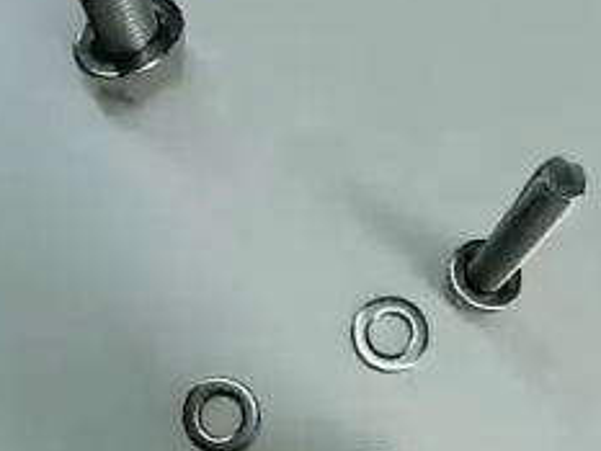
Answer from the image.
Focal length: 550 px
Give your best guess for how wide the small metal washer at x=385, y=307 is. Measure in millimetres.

approx. 20mm

